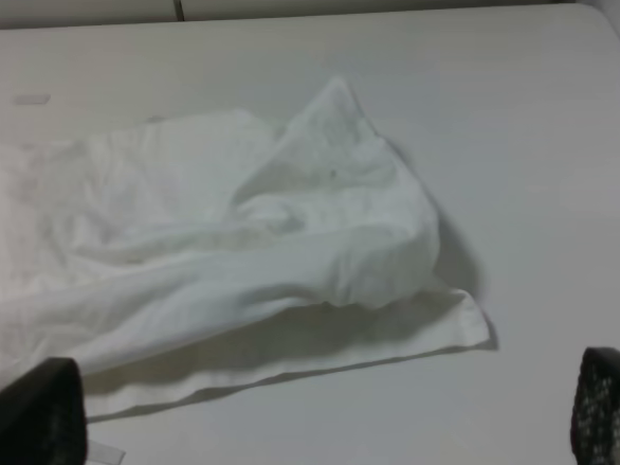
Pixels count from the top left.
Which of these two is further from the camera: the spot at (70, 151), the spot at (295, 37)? the spot at (295, 37)
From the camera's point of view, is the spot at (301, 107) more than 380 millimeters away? yes
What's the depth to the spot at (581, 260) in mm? 458 millimeters
